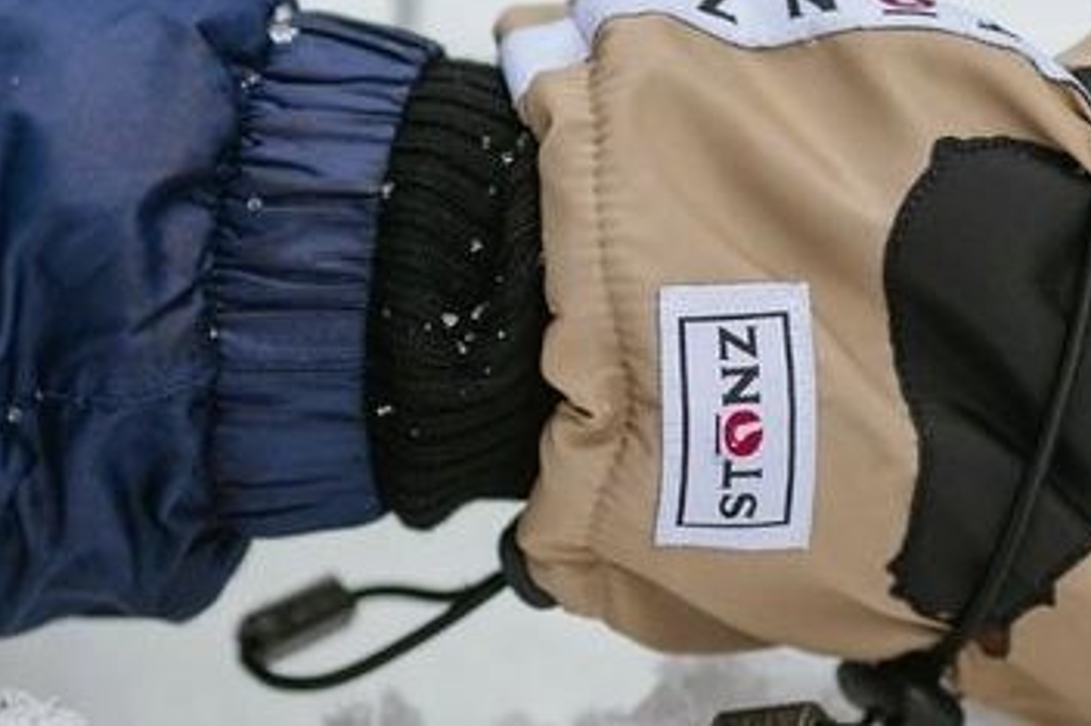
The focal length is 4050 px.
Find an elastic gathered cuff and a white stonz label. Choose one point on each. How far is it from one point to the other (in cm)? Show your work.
Elastic gathered cuff: pixel (305, 271), depth ≈ 69.5 cm
White stonz label: pixel (739, 417), depth ≈ 67.9 cm
Offset in the image plane ≈ 7.7 cm
Depth offset = 69.5 − 67.9 = 1.6 cm
Straight-line distance = √(offset in the image plane² + depth offset²) = √(7.7² + 1.6²) = 7.9 cm
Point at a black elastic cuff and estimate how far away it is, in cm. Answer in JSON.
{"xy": [457, 302], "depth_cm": 69.5}
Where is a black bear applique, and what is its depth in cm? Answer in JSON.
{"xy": [1011, 355], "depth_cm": 68.2}
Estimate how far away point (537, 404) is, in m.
0.71
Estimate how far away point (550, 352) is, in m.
0.69
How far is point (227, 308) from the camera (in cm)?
69.6
